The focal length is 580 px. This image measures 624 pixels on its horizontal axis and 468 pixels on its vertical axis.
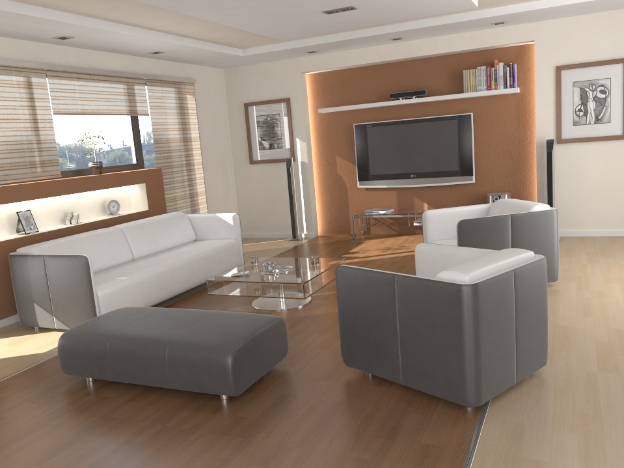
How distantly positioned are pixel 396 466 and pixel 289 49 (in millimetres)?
5821

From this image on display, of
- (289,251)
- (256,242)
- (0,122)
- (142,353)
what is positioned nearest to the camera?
(142,353)

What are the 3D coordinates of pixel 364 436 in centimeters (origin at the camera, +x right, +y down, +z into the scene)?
(25, 94, 268)

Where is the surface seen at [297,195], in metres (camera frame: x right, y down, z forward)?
(-0.22, -0.55, 8.31)

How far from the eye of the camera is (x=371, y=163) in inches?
313

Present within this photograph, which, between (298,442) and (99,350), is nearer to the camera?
(298,442)

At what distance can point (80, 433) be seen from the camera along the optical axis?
2.93m

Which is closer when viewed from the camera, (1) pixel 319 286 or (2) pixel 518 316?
(2) pixel 518 316

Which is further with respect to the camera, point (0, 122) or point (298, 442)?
point (0, 122)

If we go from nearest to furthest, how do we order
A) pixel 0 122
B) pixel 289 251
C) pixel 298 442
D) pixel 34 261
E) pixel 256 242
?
pixel 298 442
pixel 34 261
pixel 0 122
pixel 289 251
pixel 256 242

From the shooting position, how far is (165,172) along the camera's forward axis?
23.6 ft

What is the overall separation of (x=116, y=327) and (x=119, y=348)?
22 cm

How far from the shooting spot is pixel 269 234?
28.2ft

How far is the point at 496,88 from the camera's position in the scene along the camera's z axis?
7054mm

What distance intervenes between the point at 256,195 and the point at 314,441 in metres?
6.17

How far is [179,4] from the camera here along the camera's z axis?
4545 millimetres

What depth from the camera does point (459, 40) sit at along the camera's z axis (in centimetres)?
706

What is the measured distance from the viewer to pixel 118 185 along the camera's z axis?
6320 mm

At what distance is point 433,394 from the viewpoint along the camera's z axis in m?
2.93

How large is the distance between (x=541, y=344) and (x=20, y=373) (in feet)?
10.8

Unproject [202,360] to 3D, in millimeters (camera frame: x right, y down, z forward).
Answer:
(-592, 683, 3098)

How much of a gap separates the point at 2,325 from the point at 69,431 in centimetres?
250

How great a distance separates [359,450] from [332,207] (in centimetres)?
597
